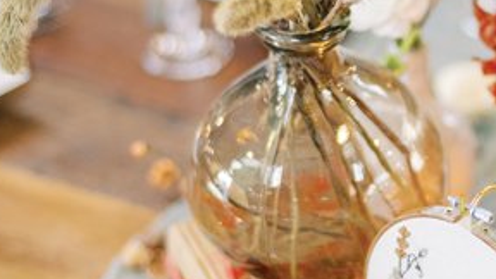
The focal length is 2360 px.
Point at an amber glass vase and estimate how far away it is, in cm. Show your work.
Location: (310, 161)
Endpoints: (228, 254), (386, 71)
Size in the image = sqrt((386 - 228)^2 + (254 - 71)^2) = 242 px
Real size: about 13.2 cm
Depth = focal length * real size / size in the image = 2360 * 13.2 / 242 = 128.7 cm
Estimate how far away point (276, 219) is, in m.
1.281
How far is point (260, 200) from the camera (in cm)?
128.0
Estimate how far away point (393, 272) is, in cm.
122.4
